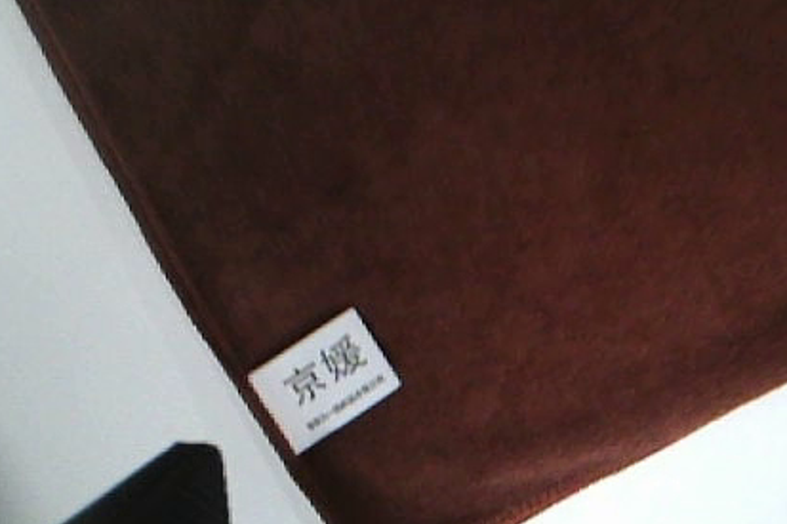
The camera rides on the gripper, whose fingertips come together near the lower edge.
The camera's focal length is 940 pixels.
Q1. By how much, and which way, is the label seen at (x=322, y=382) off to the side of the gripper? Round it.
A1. left 0.06 m

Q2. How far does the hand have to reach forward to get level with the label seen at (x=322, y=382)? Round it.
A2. approximately 0.14 m

